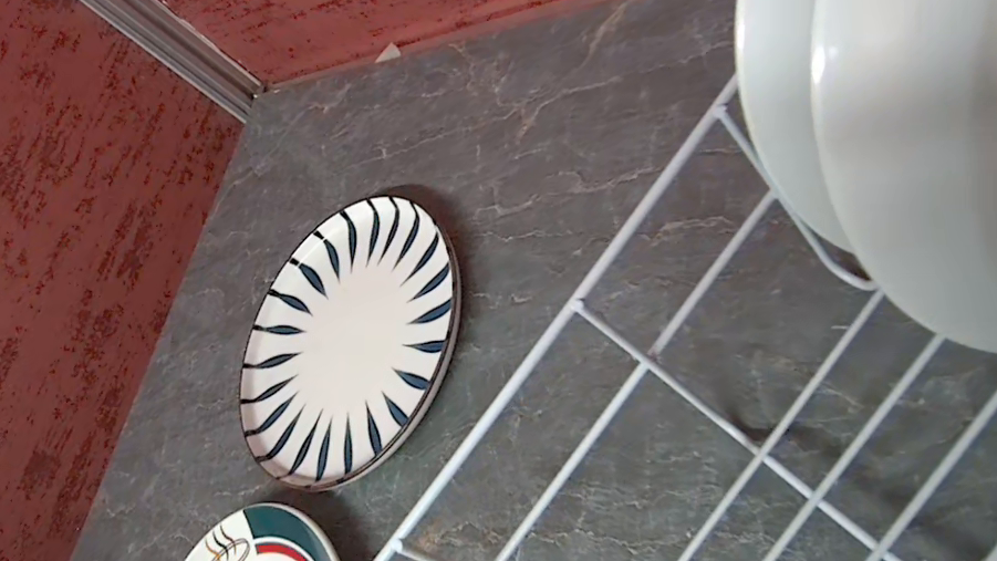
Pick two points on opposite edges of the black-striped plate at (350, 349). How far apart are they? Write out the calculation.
Physical size ≈ 20.0 cm
Edge pixels: (281, 481), (419, 206)
Size in the image = √((419 - 281)² + (481 - 206)²) = 308 px
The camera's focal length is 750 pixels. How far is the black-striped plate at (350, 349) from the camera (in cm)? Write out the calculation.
Depth = focal length · physical size / size in the image = 750 · 20.0 / 308 = 48.7 cm
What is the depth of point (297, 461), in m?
0.503
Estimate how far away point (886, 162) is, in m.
0.204
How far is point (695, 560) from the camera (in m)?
0.324
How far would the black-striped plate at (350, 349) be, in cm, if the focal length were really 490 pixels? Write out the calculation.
Depth = focal length · physical size / size in the image = 490 · 20.0 / 308 = 31.8 cm
